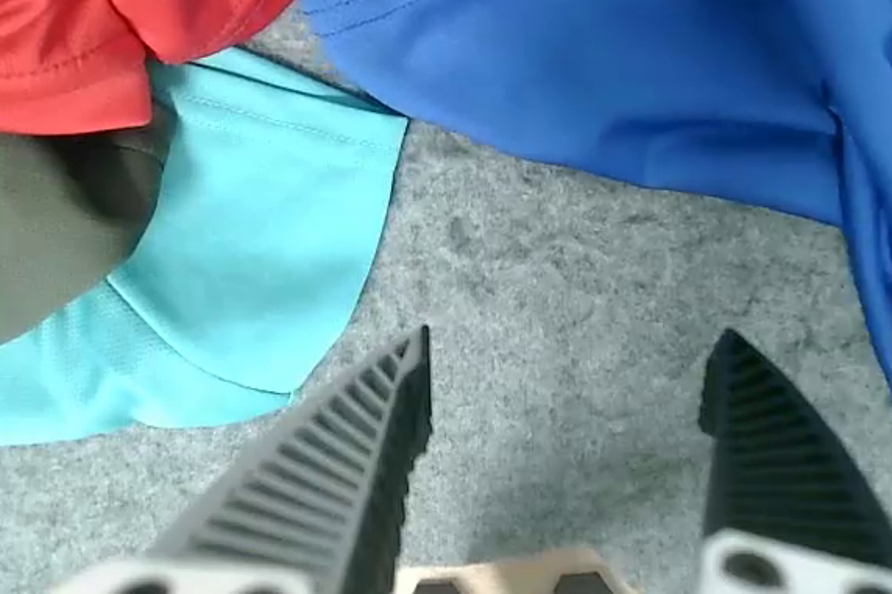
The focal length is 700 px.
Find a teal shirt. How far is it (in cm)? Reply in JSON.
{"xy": [230, 262], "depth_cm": 22.0}
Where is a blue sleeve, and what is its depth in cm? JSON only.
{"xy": [588, 61], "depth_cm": 21.7}
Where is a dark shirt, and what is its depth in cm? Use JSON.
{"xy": [58, 234], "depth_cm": 18.3}
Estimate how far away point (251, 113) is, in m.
0.21
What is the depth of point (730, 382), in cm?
10.7
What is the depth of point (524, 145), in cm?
21.9
